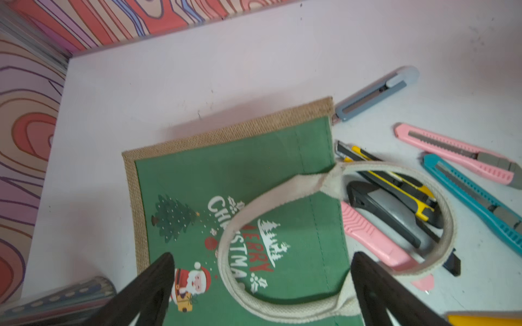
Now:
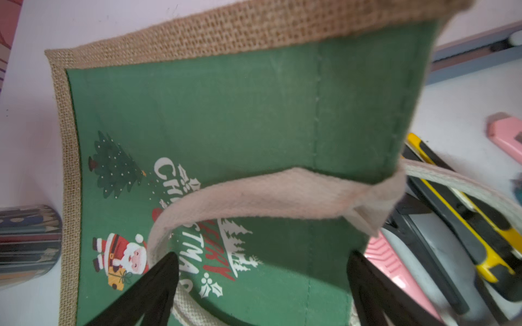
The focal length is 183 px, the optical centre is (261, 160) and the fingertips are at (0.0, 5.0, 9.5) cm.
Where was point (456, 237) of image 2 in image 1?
[398, 199]
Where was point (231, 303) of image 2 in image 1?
[275, 288]
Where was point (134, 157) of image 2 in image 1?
[190, 204]
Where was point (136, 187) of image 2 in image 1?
[190, 226]
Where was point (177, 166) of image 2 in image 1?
[227, 198]
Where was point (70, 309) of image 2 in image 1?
out of view
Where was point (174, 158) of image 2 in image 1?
[223, 194]
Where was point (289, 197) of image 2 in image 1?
[296, 189]
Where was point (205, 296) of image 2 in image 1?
[255, 291]
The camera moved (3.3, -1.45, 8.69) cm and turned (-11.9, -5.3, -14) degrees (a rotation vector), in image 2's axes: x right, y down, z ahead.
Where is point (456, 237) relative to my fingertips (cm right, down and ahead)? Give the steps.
Match in image 1: (398, 199)
Lens distortion: small
With the camera's turn undone = (398, 199) rotated by (11.9, 5.3, 14) degrees = (410, 197)
Shift in x = 410 - 456 = -46 px
Pixels from centre = 410 - 261 = 149 px
Depth = (focal length * move right - pixels from centre * move ahead) / shift = (183 * 3.3 - 149 * 8.69) / (-46) = (603.9 - 1294.81) / (-46) = -690.91 / (-46) = 15.0 cm
Right of the camera: about 16.0 cm
Down from the camera: about 5.9 cm
Offset = (right, down, depth) - fingertips = (16.0, 5.9, 15.0) - (0.0, 5.0, 9.5) = (16.0, 0.9, 5.5) cm
If I closed now, would that point be between the fingertips? no
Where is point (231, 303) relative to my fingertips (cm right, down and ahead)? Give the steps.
Match in image 1: (275, 288)
Lens distortion: small
With the camera's turn undone = (275, 288) rotated by (11.9, 5.3, 14) degrees = (266, 240)
Shift in y = 240 - 303 = -63 px
Pixels from centre = 240 - 160 = 80 px
Depth = (focal length * move down - pixels from centre * move ahead) / shift = (183 * (-1.45) - 80 * 8.69) / (-63) = (-265.35 - 695.2) / (-63) = -960.55 / (-63) = 15.2 cm
Right of the camera: about -2.5 cm
Down from the camera: about 11.2 cm
Offset = (right, down, depth) - fingertips = (-2.5, 11.2, 15.2) - (0.0, 5.0, 9.5) = (-2.5, 6.2, 5.7) cm
If I closed now, would that point be between the fingertips? no
